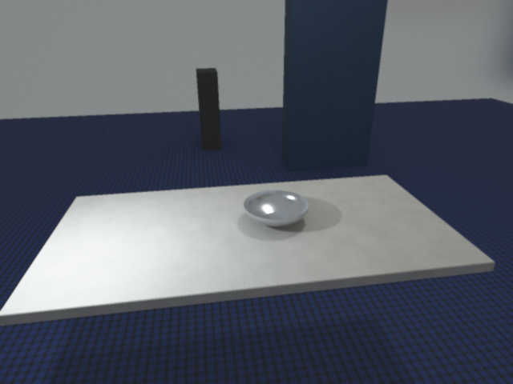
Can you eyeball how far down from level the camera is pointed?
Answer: 25°.
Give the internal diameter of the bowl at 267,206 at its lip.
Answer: 19 cm.
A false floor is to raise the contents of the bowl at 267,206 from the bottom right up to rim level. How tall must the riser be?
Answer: 5 cm.
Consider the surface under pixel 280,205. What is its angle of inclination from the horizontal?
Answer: 29°.
